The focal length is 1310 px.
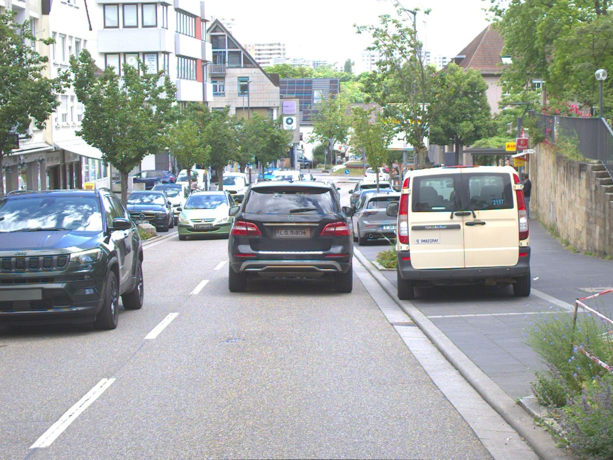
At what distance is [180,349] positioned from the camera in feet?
43.3

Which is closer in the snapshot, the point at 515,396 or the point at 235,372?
the point at 515,396

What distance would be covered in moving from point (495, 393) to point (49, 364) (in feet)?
14.0

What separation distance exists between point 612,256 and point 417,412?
1823 centimetres

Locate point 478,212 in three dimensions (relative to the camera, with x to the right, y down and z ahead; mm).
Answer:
(2332, -241, 17774)

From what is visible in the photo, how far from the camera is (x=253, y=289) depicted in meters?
19.9

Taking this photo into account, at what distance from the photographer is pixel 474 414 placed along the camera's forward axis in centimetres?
943

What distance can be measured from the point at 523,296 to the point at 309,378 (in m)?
8.30

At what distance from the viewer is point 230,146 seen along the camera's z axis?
70.1 m

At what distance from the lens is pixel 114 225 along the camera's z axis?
1702 cm

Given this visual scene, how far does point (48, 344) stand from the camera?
1396 cm

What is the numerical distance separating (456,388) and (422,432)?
2082mm

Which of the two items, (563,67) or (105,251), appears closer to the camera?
(105,251)

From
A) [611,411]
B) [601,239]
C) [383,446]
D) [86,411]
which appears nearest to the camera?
[611,411]

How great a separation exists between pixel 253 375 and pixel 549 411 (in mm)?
3104

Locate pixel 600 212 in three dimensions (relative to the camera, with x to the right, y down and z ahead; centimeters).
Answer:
(622, -36, 2769)

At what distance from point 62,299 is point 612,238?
15.1m

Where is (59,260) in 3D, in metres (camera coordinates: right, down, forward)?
(-2.76, 0.34, 14.70)

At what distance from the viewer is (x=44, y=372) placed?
11.6 m

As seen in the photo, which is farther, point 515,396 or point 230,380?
point 230,380

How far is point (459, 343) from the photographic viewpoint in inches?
532

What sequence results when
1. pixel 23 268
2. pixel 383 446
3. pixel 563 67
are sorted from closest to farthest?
pixel 383 446 < pixel 23 268 < pixel 563 67

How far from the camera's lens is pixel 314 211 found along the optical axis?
1923cm
